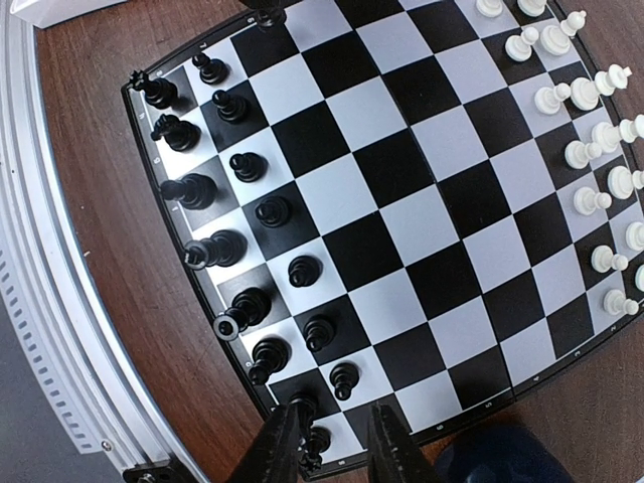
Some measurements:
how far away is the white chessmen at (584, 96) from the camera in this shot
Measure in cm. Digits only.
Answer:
14.5
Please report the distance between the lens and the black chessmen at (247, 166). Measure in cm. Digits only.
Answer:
15.5
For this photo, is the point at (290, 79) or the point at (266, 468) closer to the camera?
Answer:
point at (266, 468)
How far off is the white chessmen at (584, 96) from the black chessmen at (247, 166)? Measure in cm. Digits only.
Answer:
19.1
